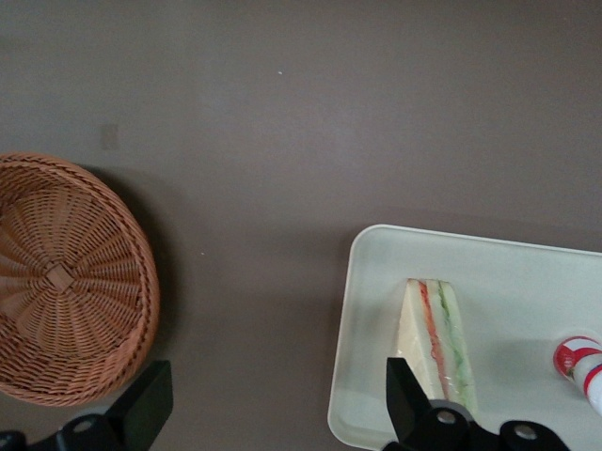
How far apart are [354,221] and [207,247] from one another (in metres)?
0.174

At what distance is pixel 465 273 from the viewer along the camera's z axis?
390 millimetres

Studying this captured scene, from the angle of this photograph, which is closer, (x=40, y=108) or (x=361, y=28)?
(x=361, y=28)

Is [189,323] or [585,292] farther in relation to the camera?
[189,323]

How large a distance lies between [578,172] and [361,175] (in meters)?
0.214

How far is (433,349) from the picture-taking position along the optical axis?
34.0cm

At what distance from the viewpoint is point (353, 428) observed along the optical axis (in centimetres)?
43.3

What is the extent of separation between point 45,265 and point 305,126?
0.361 m

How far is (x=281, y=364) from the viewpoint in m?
0.437

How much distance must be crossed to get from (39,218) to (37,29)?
221 mm

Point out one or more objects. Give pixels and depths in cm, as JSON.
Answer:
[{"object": "cream tray", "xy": [527, 272], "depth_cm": 38.0}, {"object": "sandwich", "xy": [435, 343], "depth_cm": 34.5}, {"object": "small red-and-white cup", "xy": [580, 362], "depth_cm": 34.7}, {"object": "reddish-brown wicker basket", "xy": [66, 282], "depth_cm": 44.7}]

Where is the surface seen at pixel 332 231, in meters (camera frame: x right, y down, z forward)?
(0.032, 0.001, 0.407)

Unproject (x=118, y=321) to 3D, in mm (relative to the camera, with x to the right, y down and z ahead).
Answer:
(-227, 111, 444)

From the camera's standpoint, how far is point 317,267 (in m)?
0.415

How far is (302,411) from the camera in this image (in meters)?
0.442

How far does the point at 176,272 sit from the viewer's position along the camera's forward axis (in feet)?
1.444

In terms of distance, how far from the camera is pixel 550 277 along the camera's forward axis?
377 mm
